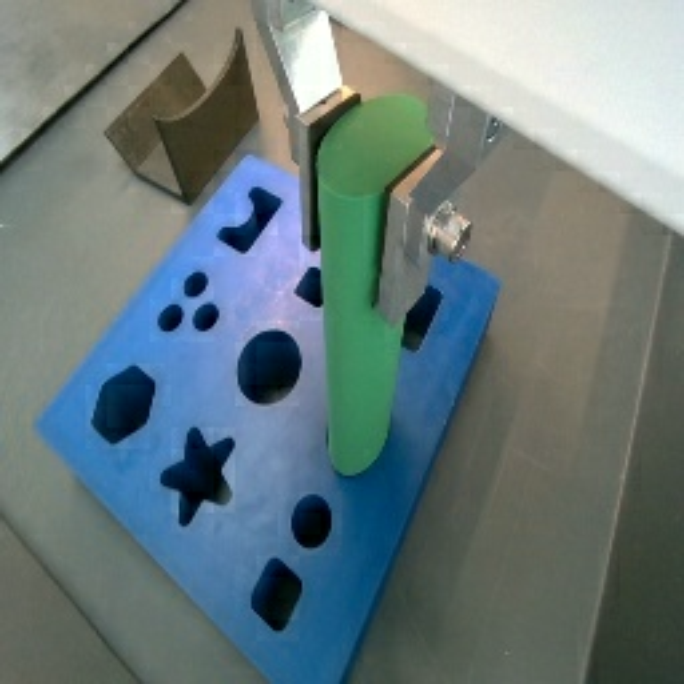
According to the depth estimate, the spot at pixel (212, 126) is 0.415 m from the camera.
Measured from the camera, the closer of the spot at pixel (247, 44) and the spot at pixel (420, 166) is the spot at pixel (420, 166).
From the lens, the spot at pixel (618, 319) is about 0.324 m away.
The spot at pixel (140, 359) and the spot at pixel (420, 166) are 0.236 m apart.
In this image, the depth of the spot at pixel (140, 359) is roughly 0.289 m.
